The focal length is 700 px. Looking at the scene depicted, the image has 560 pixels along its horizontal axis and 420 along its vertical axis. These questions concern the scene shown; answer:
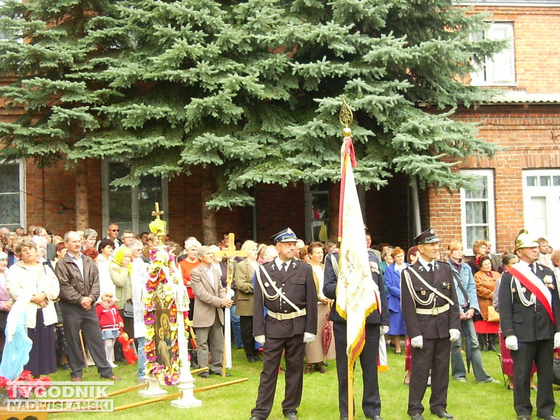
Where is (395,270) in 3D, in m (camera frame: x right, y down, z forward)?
(1.95, 1.03, 11.87)

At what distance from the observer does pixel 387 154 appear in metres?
13.6

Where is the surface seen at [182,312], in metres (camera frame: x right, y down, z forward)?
(-1.26, 1.33, 9.10)

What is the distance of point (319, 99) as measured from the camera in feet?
42.6

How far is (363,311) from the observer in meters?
7.69

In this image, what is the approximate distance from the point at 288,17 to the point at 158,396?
794cm

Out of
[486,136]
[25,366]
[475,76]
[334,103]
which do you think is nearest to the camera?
[25,366]

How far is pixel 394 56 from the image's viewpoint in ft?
43.3

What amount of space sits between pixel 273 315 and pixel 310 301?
466 millimetres

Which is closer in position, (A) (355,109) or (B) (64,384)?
(B) (64,384)

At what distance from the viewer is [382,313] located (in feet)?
26.5

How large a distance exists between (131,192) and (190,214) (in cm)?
152

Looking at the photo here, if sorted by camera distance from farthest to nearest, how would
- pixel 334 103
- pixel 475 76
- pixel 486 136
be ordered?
1. pixel 475 76
2. pixel 486 136
3. pixel 334 103

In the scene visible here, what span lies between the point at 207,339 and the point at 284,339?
9.53ft

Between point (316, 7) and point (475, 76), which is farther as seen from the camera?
point (475, 76)

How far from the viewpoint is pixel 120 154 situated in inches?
536

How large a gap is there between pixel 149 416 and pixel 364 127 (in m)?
7.89

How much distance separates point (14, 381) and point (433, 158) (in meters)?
8.41

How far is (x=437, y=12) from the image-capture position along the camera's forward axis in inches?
565

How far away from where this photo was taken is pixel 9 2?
14352mm

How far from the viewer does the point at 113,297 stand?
1080 centimetres

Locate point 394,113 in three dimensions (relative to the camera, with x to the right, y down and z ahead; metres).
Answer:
(2.24, -1.89, 13.72)

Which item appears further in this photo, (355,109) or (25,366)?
(355,109)
